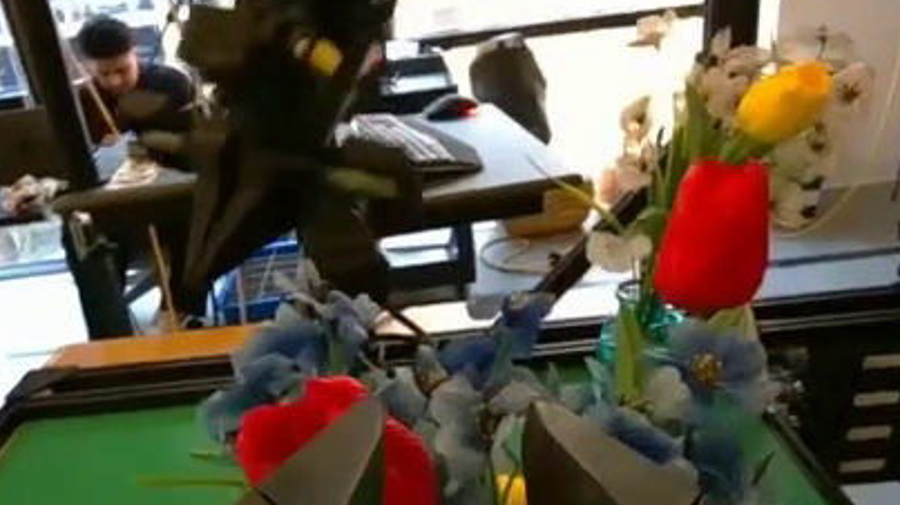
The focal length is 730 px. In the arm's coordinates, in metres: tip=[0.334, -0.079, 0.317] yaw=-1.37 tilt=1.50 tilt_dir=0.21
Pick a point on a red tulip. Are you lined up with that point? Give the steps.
Red tulip: pixel (711, 258)
Going straight down, the gripper lands: below the image
Offset right in the image ≈ 0.084 m
Offset up in the image ≈ 0.112 m
Image right, in the arm's axes = (cos(yaw), sin(yaw)) = (cos(-1.37), sin(-1.37)) = (0.199, -0.980)
Image up, in the arm's axes = (-sin(yaw), cos(yaw)) = (0.980, 0.199)
Move = offset right × image right + offset up × image up = 0.084 × (0.199, -0.980) + 0.112 × (0.980, 0.199) = (0.126, -0.060) m
Goal = tip + move = (0.334, -0.079) + (0.126, -0.060) = (0.460, -0.139) m
Distance to move = √(0.126² + (-0.060)²) = 0.140 m
Lined up (within 0.02 m)? 0.140 ≥ 0.02, so no
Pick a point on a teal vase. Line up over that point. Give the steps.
Teal vase: pixel (662, 318)
Going straight down, the gripper lands: below the image
Offset right in the image ≈ 0.075 m
Offset up in the image ≈ 0.127 m
Image right, in the arm's axes = (cos(yaw), sin(yaw)) = (cos(-1.37), sin(-1.37)) = (0.199, -0.980)
Image up, in the arm's axes = (-sin(yaw), cos(yaw)) = (0.980, 0.199)
Move = offset right × image right + offset up × image up = 0.075 × (0.199, -0.980) + 0.127 × (0.980, 0.199) = (0.139, -0.048) m
Goal = tip + move = (0.334, -0.079) + (0.139, -0.048) = (0.473, -0.127) m
Distance to move = √(0.139² + (-0.048)²) = 0.147 m
Lined up before moving (within 0.02 m)? 0.147 ≥ 0.02, so no
